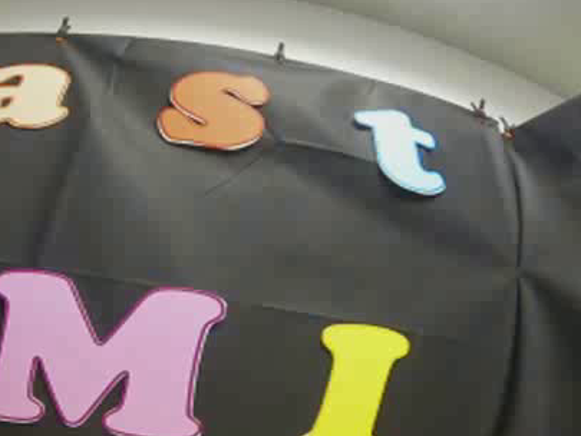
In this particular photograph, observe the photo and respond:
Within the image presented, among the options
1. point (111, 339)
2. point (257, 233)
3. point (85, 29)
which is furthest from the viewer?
point (85, 29)

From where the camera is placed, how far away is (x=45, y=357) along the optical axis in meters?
0.52

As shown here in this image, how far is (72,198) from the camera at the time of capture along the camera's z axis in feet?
2.06

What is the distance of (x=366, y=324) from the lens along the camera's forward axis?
0.70 m

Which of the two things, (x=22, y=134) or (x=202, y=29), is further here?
(x=202, y=29)

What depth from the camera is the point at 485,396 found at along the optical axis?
750 mm

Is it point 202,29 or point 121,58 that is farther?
point 202,29

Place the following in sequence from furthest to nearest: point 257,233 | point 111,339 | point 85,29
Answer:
point 85,29, point 257,233, point 111,339

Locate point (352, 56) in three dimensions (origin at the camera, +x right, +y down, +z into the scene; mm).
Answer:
(199, -487, 1027)

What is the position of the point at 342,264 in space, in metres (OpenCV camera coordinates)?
(0.088, 0.084, 0.728)

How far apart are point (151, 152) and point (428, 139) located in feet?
1.94

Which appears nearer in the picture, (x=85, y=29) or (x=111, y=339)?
(x=111, y=339)

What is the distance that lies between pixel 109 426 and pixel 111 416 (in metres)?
0.02

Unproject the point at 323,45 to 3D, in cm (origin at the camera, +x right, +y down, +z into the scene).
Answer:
(12.9, -51.5, 101.5)

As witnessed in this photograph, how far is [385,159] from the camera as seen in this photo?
84.7cm

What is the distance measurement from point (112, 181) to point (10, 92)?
12.49 inches

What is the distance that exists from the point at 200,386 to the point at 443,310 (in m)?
0.48

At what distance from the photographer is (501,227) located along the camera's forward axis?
2.977 feet

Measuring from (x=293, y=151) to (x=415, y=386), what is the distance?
51.1cm

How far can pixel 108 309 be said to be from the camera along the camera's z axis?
0.58 metres

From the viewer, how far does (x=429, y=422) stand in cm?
68.9

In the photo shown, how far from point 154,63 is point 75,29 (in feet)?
0.92

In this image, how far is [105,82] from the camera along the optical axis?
73.8cm
